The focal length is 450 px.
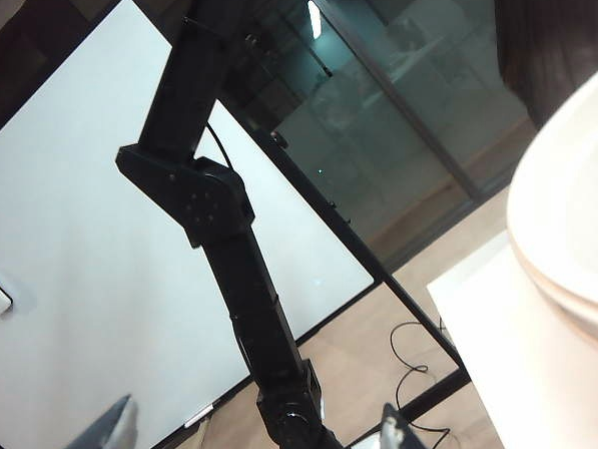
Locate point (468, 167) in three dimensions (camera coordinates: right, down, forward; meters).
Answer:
(1.054, -0.353, 2.845)

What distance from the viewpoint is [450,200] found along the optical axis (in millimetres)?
2916

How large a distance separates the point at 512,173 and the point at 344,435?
1.899 metres

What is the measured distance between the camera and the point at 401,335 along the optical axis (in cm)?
220.5

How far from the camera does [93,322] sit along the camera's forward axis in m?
1.198

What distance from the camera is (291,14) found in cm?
275.4

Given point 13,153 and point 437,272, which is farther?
point 437,272

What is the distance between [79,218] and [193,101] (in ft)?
2.781

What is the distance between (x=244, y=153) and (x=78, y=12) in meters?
2.140

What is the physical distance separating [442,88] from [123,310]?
2287 mm

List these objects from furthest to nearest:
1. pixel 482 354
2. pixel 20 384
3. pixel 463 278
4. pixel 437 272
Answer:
pixel 437 272, pixel 20 384, pixel 463 278, pixel 482 354

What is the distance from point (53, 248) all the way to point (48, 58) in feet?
6.525

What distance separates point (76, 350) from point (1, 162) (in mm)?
513

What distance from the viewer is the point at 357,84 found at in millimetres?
2808

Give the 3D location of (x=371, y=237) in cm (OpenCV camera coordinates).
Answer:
(48.0, 8.3, 302.7)

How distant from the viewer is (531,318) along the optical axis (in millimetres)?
526

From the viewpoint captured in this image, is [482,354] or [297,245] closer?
[482,354]

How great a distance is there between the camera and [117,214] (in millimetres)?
1120

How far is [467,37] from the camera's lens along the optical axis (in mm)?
2661

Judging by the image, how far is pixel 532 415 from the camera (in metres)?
0.423

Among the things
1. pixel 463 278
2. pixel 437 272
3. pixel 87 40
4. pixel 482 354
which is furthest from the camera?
pixel 437 272

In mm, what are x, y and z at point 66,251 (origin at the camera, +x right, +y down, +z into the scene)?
(-585, 67, 1153)

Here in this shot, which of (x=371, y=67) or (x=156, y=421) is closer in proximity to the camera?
(x=156, y=421)
